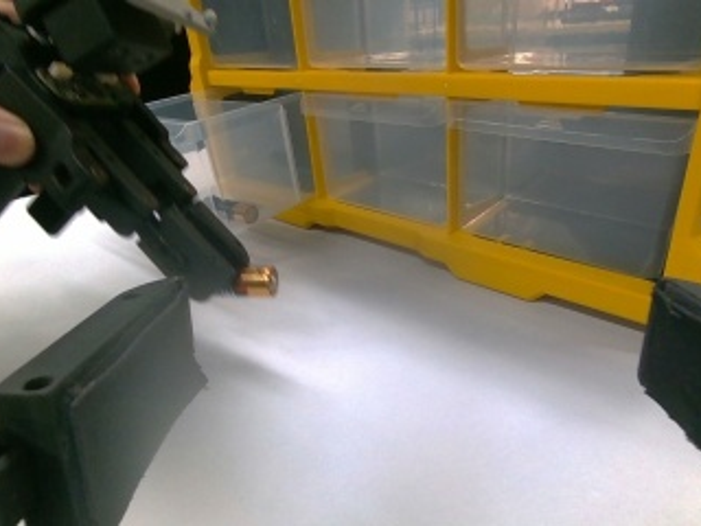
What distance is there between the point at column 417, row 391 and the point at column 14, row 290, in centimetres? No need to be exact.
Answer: 31 centimetres
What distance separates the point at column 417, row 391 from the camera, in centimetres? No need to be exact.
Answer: 21 centimetres
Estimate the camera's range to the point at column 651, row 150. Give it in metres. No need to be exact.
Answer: 0.19 metres
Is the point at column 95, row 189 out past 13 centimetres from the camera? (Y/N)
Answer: Y
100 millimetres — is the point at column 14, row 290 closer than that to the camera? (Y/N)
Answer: N
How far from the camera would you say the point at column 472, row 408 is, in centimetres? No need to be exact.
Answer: 20 centimetres
